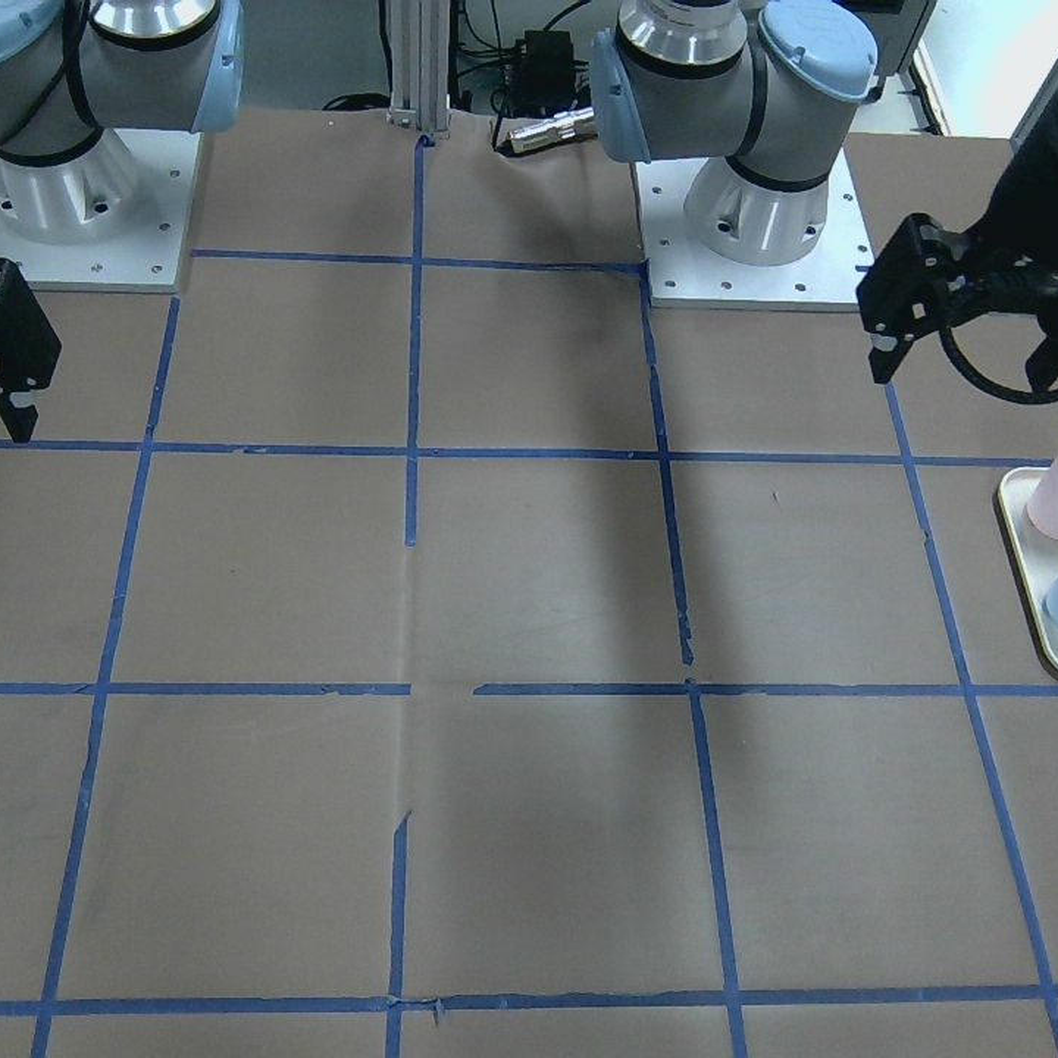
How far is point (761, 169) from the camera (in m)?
1.013
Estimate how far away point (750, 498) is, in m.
0.959
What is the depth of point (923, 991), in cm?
75.3
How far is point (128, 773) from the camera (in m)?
0.805
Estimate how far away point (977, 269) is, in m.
0.489
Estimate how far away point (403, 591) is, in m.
0.896
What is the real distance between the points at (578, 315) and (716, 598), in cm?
34.3
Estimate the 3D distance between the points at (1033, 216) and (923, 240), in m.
0.047
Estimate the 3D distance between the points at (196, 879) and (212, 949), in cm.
5.4
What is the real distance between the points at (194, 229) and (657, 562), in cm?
60.7
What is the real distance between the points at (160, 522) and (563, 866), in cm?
46.1
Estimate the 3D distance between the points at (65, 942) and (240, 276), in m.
0.655
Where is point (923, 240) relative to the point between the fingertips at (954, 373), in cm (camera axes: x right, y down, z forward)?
-5.7, -4.8, -9.4
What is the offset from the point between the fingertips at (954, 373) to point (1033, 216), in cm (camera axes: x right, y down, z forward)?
-2.3, -4.9, -12.6
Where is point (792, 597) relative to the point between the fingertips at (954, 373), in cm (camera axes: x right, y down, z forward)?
0.8, 14.5, 33.5
